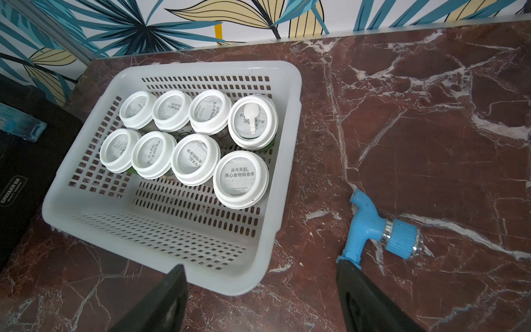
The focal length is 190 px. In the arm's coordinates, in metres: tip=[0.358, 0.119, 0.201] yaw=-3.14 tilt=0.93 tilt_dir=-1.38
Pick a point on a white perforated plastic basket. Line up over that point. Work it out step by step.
White perforated plastic basket: pixel (293, 137)
Going straight down, the gripper lands at: (293, 262)
Offset right in the picture: about 0.017 m
Offset up in the picture: about 0.119 m
Picture right, in the arm's axes = (cos(yaw), sin(yaw)) = (cos(-3.14), sin(-3.14)) = (-1.000, -0.002)
Picture up, in the arm's axes = (-sin(yaw), cos(yaw)) = (0.002, -1.000)
Move = offset right * picture right + offset up * picture up = 0.017 * (-1.000, -0.002) + 0.119 * (0.002, -1.000) = (-0.017, -0.119) m
Target = tip + move = (0.358, 0.119) + (-0.017, -0.119) = (0.341, 0.000) m
Distance to move = sqrt((-0.017)^2 + (-0.119)^2) = 0.120 m
Lined up before moving (within 0.02 m)? 0.120 >= 0.02, so no
